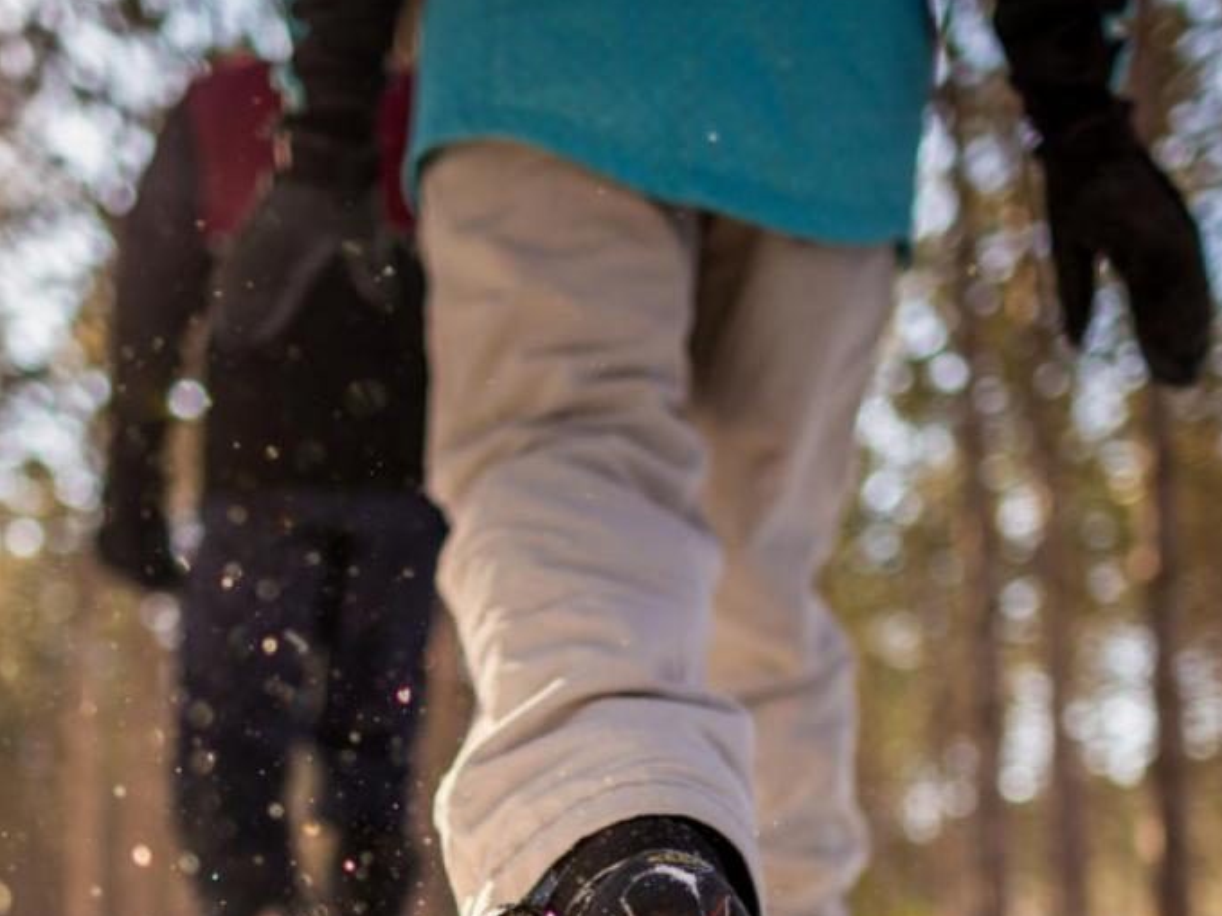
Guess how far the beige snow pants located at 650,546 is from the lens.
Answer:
Approximately 4.0 ft.
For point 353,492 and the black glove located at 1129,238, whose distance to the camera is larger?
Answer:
It's point 353,492.
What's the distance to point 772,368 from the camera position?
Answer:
4.8 ft.
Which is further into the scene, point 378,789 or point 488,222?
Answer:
point 378,789
